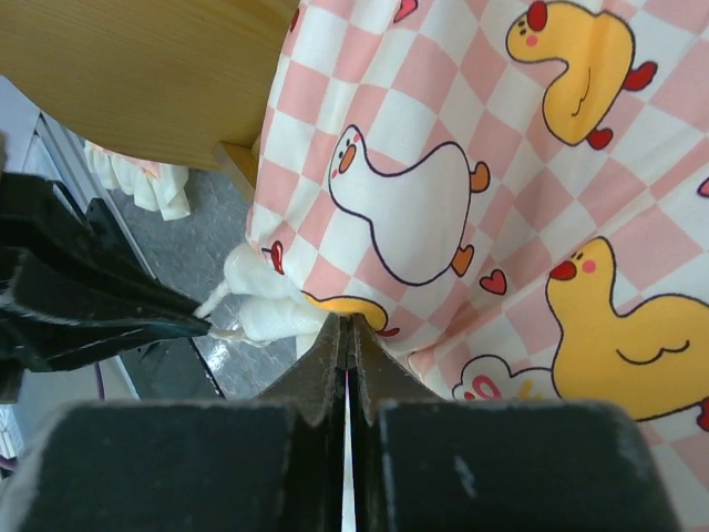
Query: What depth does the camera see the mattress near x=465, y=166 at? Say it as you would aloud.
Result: one hundred twenty-four millimetres
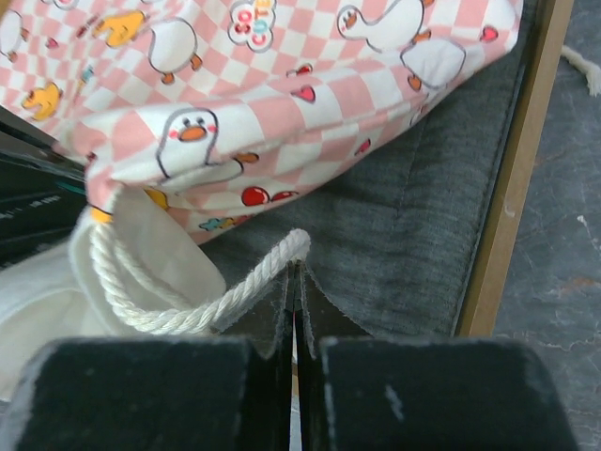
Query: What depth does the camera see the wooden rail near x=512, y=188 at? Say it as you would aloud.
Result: one hundred eighty-six millimetres
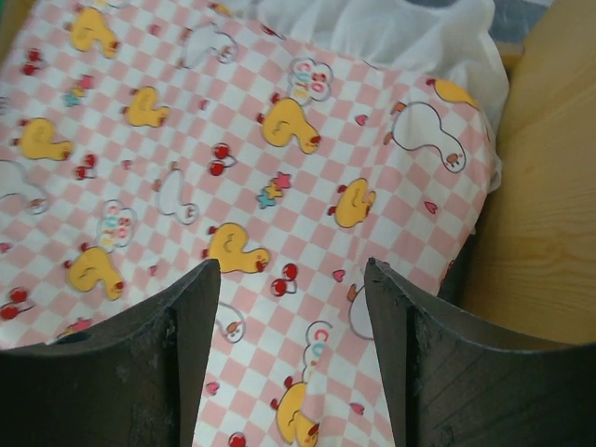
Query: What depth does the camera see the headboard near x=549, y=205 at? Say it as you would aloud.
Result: one hundred ninety-three millimetres
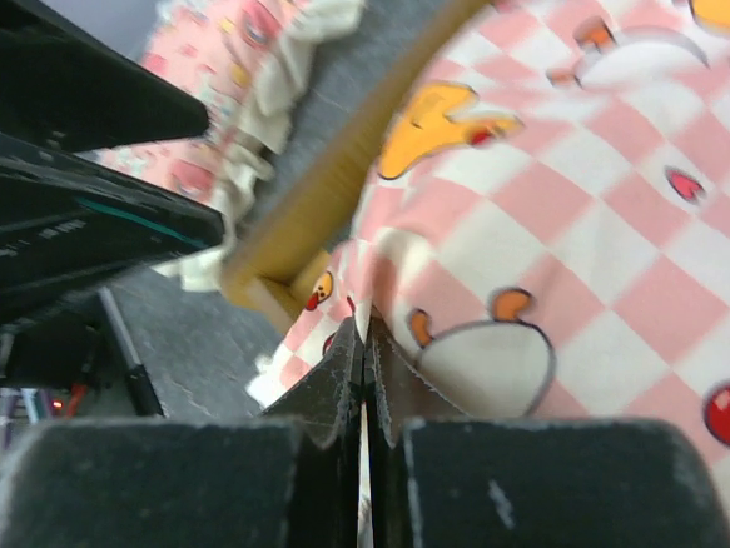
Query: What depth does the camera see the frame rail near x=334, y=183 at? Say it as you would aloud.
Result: two hundred twenty-four millimetres
